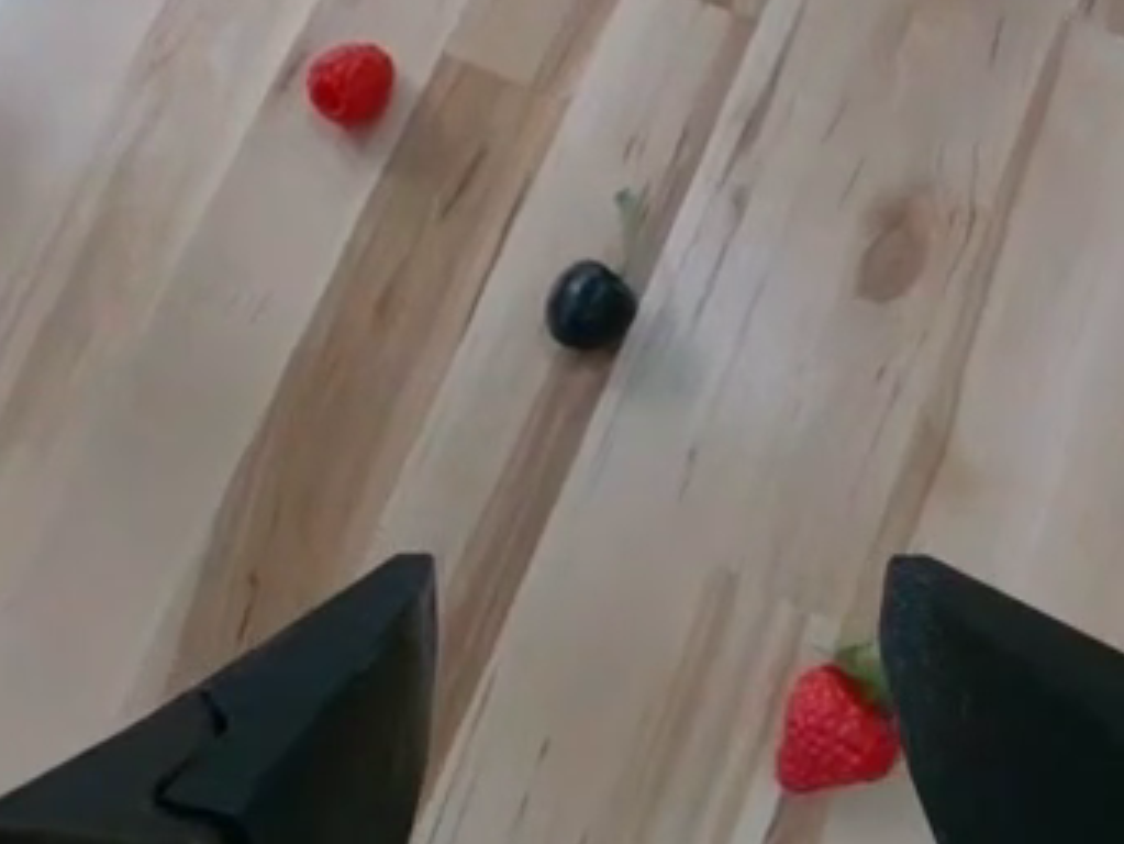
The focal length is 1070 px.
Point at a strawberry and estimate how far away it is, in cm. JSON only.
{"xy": [838, 730], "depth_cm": 26.9}
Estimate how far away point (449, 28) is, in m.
0.337
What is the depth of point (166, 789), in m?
0.060
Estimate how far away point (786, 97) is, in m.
0.335
